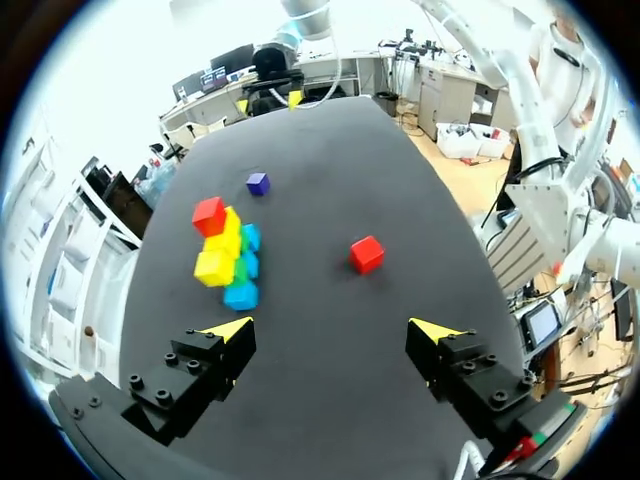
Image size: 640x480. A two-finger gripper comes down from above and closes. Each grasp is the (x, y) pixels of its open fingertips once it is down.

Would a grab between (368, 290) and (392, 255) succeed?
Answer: No

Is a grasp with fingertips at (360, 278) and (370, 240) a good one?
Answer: Yes

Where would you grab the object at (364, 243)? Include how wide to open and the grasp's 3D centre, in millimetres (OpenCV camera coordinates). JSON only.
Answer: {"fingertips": [[357, 236], [383, 278]], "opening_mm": 72, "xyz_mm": [53, 15, 275]}

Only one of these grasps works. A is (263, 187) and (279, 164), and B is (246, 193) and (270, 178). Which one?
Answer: B

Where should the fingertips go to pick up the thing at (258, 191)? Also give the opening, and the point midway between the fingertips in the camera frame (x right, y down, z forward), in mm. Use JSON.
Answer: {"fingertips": [[253, 200], [271, 176]], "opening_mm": 67, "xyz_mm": [-129, -109, 379]}

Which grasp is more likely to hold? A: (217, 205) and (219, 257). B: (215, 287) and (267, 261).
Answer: A

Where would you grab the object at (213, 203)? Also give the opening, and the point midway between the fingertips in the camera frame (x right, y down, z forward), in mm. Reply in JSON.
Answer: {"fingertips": [[194, 242], [241, 204]], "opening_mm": 76, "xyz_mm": [-135, -26, 227]}

